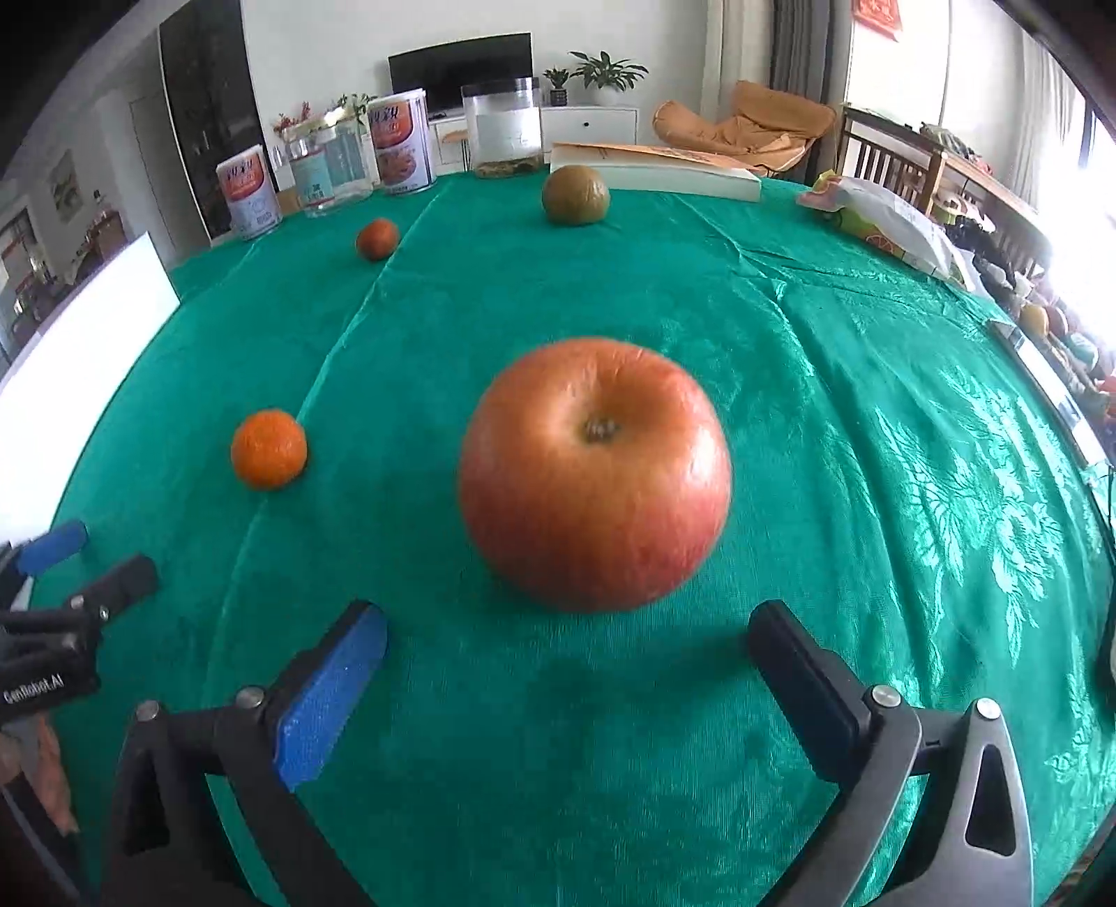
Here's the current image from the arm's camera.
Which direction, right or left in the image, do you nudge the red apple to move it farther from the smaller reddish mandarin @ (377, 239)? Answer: right
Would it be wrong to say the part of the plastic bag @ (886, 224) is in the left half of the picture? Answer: yes
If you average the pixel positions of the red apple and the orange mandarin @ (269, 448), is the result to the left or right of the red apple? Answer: left
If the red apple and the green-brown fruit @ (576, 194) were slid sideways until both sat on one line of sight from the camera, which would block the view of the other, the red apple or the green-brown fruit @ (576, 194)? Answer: the red apple
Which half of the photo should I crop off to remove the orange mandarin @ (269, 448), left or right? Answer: left
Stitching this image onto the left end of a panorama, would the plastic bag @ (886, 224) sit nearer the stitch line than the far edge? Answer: yes
